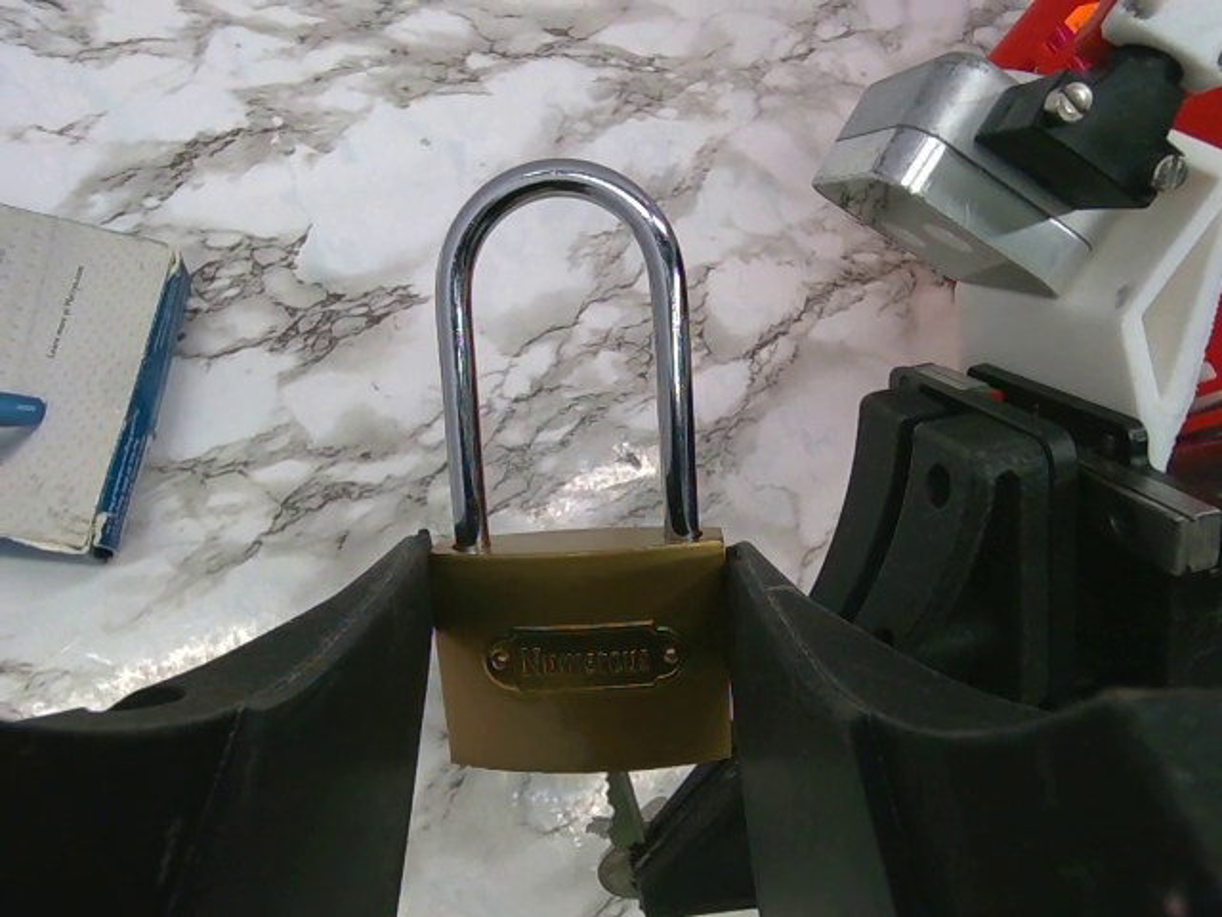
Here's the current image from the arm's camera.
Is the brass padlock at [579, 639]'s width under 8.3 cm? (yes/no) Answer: Yes.
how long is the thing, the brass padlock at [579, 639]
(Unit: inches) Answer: About 4.4 in.
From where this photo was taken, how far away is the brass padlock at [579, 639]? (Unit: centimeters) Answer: About 13.8 cm.
